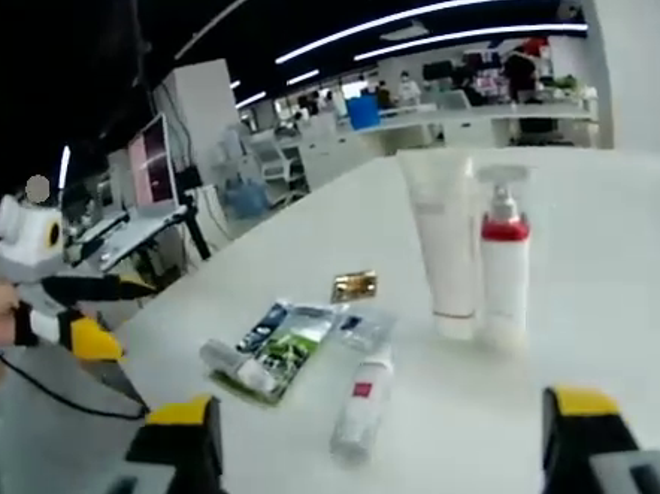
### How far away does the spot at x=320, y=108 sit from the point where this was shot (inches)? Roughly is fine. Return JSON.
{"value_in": 197}

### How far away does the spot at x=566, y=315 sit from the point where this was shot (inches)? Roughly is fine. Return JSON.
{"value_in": 10}

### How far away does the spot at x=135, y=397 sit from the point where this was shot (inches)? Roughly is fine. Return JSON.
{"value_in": 13}

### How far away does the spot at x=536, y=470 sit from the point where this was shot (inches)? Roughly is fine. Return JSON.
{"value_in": 5}

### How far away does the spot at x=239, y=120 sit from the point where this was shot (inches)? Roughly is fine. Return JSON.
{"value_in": 184}

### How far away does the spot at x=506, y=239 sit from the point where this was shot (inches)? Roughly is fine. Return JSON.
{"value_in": 8}

